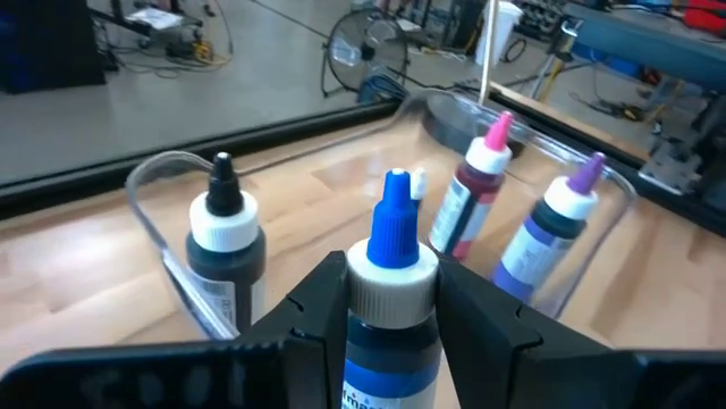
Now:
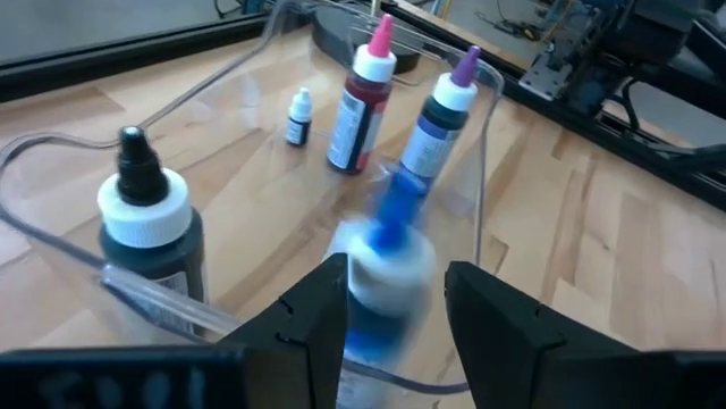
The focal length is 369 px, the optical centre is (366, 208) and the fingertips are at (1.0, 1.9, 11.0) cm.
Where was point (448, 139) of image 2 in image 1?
[556, 246]
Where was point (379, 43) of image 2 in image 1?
[496, 138]
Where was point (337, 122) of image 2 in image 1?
[442, 204]
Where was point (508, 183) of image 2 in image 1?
[634, 291]
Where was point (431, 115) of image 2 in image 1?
[540, 219]
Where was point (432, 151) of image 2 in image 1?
[534, 256]
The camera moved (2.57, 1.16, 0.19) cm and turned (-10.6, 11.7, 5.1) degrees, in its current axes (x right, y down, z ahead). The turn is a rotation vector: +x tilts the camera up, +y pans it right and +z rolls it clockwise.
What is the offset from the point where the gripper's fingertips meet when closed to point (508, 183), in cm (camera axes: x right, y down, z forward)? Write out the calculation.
Match in image 1: (634, 291)
Lens distortion: small, but the point shifts too little to triangulate reliably
Estimated depth: about 33.7 cm
Right of the camera = (x - centre x) * depth / focal length = (508 - 366) * 33.7 / 369 = 13.0 cm
Down from the camera = (y - centre y) * depth / focal length = (183 - 208) * 33.7 / 369 = -2.3 cm
From the fingertips = (right, down, depth) - fingertips = (13.0, -2.3, 33.7) - (1.0, 1.9, 11.0) = (12.0, -4.2, 22.7) cm
Is that point where the fingertips would close? no
